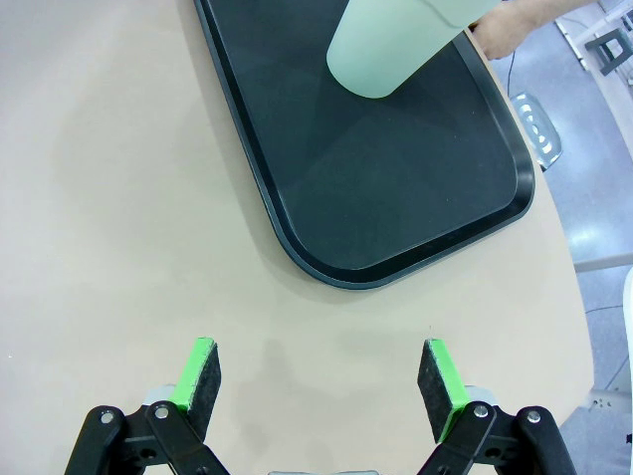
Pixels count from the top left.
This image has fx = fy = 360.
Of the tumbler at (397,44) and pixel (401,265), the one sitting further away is pixel (401,265).
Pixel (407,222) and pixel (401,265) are 36 millimeters apart.
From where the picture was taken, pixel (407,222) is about 266 millimeters away.
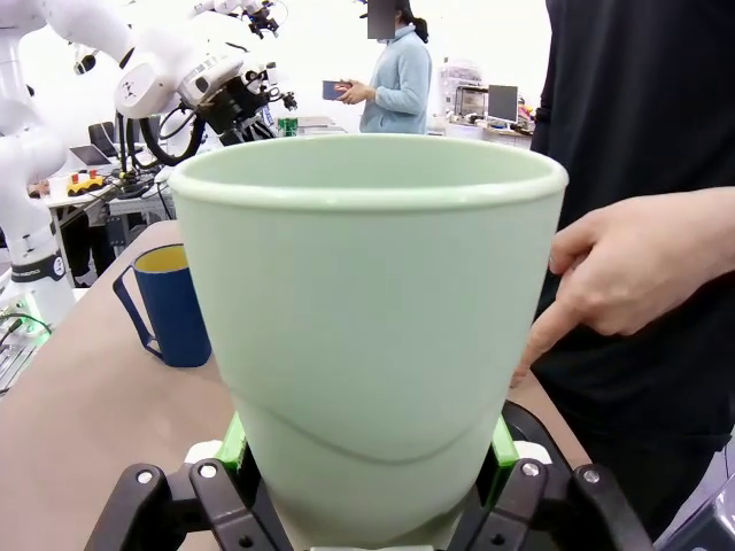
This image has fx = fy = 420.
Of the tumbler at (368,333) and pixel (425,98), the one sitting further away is pixel (425,98).
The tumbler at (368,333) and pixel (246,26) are 1981 millimeters apart.
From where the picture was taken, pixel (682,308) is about 298 millimeters away.
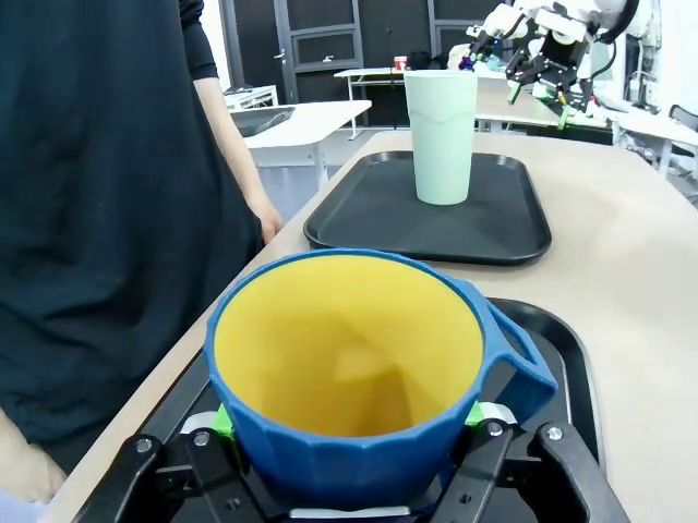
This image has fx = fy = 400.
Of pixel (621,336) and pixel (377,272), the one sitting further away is pixel (621,336).
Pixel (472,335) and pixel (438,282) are 20 millimeters apart.
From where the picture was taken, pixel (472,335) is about 106 millimeters away.
